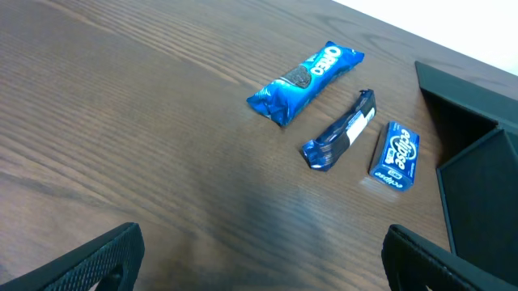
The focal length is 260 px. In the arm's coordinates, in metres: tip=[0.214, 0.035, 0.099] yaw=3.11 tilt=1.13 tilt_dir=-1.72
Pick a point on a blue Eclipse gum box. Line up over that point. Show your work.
Blue Eclipse gum box: pixel (394, 158)
Going straight down, the gripper lands at: (219, 290)
Error right in the image ≈ 0.163 m
Error up in the image ≈ 0.123 m
Image right, in the arm's axes = (cos(yaw), sin(yaw)) = (cos(3.11), sin(3.11)) = (-1.000, 0.032)
Image up, in the arm's axes = (-sin(yaw), cos(yaw)) = (-0.032, -1.000)
Move = error right × image right + error up × image up = 0.163 × (-1.000, 0.032) + 0.123 × (-0.032, -1.000) = (-0.167, -0.118) m
New position = tip + move = (0.214, 0.035) + (-0.167, -0.118) = (0.047, -0.083) m
Distance to move = √((-0.167)² + (-0.118)²) = 0.204 m
Lined up before the move (within 0.02 m)? 0.204 ≥ 0.02, so no
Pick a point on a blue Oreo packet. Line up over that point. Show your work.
Blue Oreo packet: pixel (283, 98)
Going straight down, the gripper lands at: (219, 290)
Error right in the image ≈ 0.041 m
Error up in the image ≈ 0.165 m
Image right, in the arm's axes = (cos(yaw), sin(yaw)) = (cos(3.11), sin(3.11)) = (-1.000, 0.032)
Image up, in the arm's axes = (-sin(yaw), cos(yaw)) = (-0.032, -1.000)
Move = error right × image right + error up × image up = 0.041 × (-1.000, 0.032) + 0.165 × (-0.032, -1.000) = (-0.046, -0.164) m
New position = tip + move = (0.214, 0.035) + (-0.046, -0.164) = (0.168, -0.129) m
Distance to move = √((-0.046)² + (-0.164)²) = 0.170 m
Lined up before the move (within 0.02 m)? 0.170 ≥ 0.02, so no
